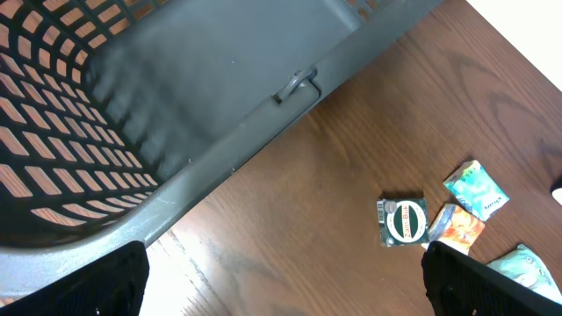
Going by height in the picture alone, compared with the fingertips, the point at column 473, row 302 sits lower.
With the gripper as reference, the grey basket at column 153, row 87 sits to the left.
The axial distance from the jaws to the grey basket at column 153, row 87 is 12 in.
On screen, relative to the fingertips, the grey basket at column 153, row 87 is higher.
